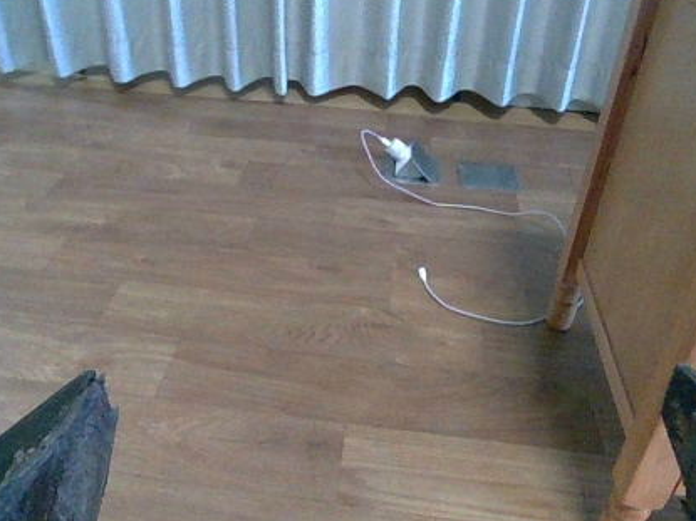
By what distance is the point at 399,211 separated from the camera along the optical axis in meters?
1.290

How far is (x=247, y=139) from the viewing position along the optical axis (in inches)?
59.58

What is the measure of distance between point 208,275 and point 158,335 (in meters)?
0.158

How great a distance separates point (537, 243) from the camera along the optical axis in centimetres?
123.0

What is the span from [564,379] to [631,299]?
0.256 meters

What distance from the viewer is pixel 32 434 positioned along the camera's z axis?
7.9 centimetres

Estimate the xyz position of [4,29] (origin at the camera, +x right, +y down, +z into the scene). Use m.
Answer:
(-0.874, -0.588, 1.651)

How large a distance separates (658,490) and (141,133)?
1.269 metres

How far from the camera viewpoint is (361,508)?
728 millimetres

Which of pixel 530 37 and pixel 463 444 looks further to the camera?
pixel 530 37

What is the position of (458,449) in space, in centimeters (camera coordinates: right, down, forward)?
(13.3, 22.9, 81.1)

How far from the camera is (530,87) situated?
173.8cm

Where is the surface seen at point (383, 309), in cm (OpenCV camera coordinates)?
(5.3, 7.5, 103.6)

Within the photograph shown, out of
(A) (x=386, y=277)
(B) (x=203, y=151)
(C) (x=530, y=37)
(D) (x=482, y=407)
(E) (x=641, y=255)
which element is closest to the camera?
(E) (x=641, y=255)

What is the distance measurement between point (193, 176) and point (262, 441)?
70.4 centimetres

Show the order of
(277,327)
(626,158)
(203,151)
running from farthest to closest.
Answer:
(203,151)
(277,327)
(626,158)

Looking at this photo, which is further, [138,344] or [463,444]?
[138,344]

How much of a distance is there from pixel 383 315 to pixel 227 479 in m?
0.373

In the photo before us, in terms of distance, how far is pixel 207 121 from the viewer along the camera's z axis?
1587 mm

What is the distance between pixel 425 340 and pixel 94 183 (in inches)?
29.16

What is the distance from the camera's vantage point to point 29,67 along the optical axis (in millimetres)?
1763

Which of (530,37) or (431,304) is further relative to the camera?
(530,37)

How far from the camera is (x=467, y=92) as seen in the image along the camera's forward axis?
5.893 ft
